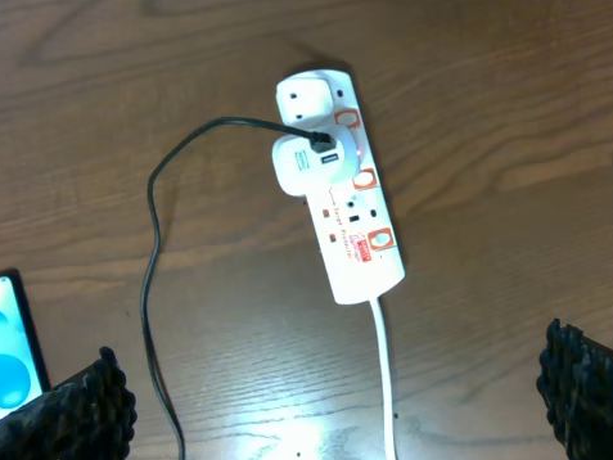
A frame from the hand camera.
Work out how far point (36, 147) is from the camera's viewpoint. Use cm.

Roughly 43.0 centimetres.

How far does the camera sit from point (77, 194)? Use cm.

Somewhere near 42.4 centimetres.

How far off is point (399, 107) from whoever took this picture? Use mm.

I'd estimate 383 millimetres.

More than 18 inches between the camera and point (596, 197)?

Nope

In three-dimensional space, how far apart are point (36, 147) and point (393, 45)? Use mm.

Looks like 369 millimetres.

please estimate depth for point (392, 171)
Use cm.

38.4 centimetres.

